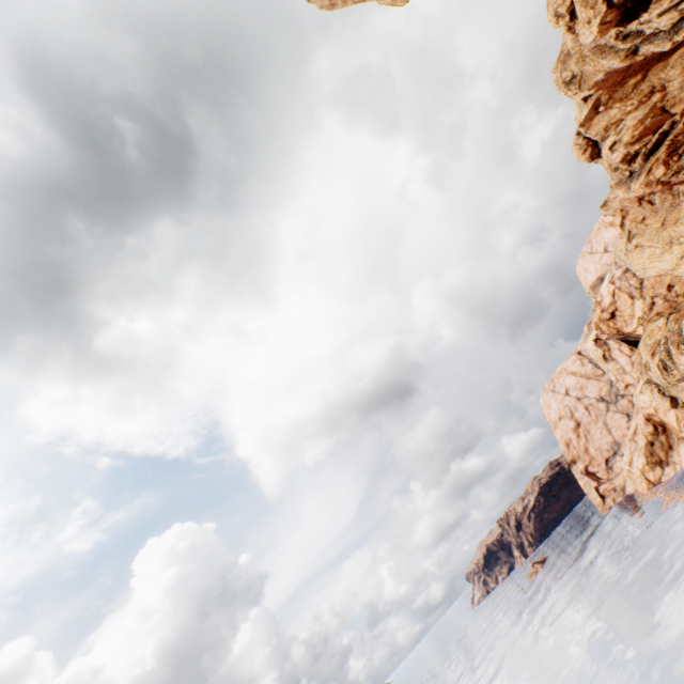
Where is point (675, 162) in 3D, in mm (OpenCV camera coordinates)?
(34393, -18435, 35219)

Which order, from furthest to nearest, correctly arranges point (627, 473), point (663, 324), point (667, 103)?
point (627, 473)
point (663, 324)
point (667, 103)

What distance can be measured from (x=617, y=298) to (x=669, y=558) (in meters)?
46.6

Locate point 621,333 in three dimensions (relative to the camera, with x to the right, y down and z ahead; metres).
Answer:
(54.60, -1.57, 66.81)

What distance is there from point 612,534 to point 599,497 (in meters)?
23.3

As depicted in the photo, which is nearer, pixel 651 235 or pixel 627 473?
pixel 651 235

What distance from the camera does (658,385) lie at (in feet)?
165

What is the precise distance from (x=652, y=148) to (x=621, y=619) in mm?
47814

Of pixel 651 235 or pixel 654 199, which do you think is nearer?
pixel 654 199

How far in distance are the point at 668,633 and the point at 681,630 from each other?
144cm

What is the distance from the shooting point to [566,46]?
31.0 m

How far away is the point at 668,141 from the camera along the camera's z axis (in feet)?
112

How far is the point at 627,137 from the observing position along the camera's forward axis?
35.2m

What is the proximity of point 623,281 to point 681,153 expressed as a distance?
3501cm

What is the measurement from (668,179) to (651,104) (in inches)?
363

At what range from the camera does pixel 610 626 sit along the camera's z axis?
114 feet

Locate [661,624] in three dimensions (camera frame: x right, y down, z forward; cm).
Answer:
(2602, 2305, 2789)

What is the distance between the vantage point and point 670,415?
56.9 m

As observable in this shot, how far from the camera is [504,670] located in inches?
2074

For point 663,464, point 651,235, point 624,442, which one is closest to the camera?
point 651,235

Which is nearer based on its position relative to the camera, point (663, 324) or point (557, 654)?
point (557, 654)

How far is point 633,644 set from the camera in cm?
2905

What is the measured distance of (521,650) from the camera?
53.6 metres
